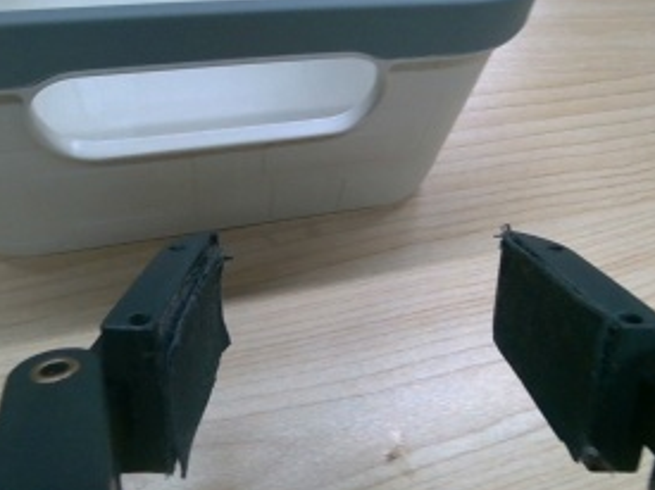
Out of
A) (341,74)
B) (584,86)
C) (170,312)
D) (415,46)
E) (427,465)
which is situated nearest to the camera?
(170,312)

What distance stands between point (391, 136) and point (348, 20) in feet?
0.165

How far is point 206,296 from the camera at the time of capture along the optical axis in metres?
0.088

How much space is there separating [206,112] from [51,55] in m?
0.118

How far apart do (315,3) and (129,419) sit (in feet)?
0.302

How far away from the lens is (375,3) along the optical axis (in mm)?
116

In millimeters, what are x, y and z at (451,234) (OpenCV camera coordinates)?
(47, -4, 200)

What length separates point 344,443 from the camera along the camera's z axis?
5.86 inches

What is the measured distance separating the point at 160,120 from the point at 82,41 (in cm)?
11.4

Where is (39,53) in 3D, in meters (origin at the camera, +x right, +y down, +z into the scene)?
(-0.059, -0.039, 0.103)

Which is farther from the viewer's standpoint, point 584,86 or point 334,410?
point 584,86

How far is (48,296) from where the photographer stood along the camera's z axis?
163 mm

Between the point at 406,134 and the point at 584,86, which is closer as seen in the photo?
the point at 406,134

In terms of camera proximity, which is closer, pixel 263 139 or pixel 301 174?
pixel 263 139

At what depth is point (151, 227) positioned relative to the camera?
16.9cm

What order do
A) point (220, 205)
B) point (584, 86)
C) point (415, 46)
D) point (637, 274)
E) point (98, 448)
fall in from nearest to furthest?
1. point (98, 448)
2. point (415, 46)
3. point (220, 205)
4. point (637, 274)
5. point (584, 86)

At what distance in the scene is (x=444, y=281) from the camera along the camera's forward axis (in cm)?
18.7

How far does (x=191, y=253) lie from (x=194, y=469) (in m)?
0.078

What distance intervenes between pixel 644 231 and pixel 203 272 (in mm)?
195

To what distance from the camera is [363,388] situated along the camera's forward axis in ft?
0.523

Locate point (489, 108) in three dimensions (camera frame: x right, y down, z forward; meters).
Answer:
(0.077, -0.065, 0.248)

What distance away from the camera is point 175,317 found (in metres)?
0.075

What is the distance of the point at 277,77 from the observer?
0.789 feet
